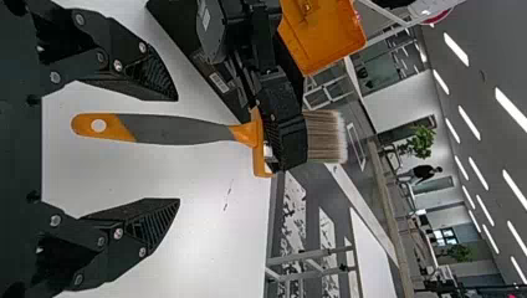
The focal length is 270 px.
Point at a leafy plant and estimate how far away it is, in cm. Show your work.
Location: (415, 147)
Endpoints: (413, 154), (420, 125)
Size in pixels = sqrt((420 - 413)^2 + (154 - 125)^2) = 30 px
True size: about 79.1 cm
Distance = focal length * true size / size in pixels = 270 * 79.1 / 30 = 711.9 cm
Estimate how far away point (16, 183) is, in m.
0.093
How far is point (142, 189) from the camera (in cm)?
36.7
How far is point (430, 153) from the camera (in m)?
7.096
